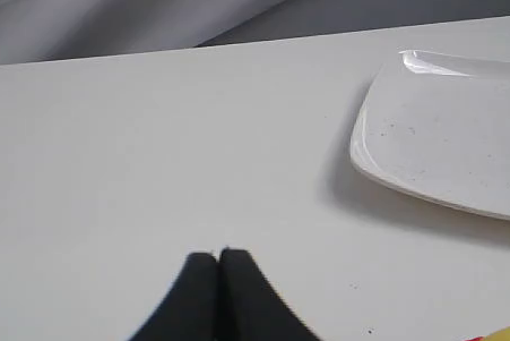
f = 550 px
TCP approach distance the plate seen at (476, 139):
32 cm
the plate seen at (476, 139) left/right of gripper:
Right
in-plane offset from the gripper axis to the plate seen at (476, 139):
Right 21 cm / down 6 cm
